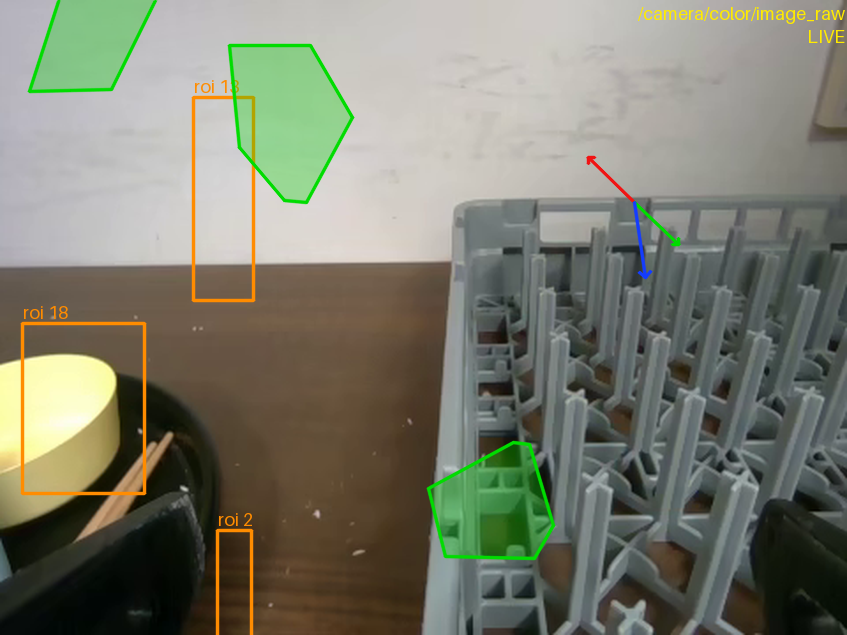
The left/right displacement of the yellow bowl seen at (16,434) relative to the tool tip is 29.2 centimeters left.
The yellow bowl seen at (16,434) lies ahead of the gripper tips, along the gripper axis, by 22.7 centimeters.
